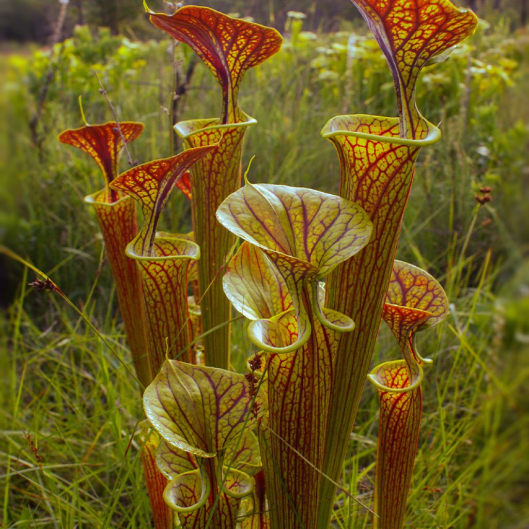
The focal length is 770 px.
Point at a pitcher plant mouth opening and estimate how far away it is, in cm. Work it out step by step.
Position in the image: (380, 128)
Opposite edges: (326, 124), (440, 137)
Apparent size = √((440 − 326)² + (137 − 124)²) = 115 px
Physical size ≈ 7.6 cm
Depth = focal length × physical size / apparent size = 770 × 7.6 / 115 = 50.9 cm
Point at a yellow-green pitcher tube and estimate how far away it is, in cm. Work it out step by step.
Position in the image: (369, 267)
Opposite edges: (328, 524), (385, 118)
Apparent size = √((385 − 328)² + (524 − 118)²) = 410 px
Physical size ≈ 27.7 cm
Depth = focal length × physical size / apparent size = 770 × 27.7 / 410 = 52.0 cm
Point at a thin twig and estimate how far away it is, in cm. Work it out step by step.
Position in the image: (115, 118)
Opposite edges: (93, 69), (133, 166)
Apparent size = √((133 − 93)² + (166 − 69)²) = 105 px
Physical size ≈ 8.8 cm
Depth = focal length × physical size / apparent size = 770 × 8.8 / 105 = 64.5 cm
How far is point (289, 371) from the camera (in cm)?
51.2
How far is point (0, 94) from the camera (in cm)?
38.5
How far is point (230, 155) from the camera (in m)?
0.61
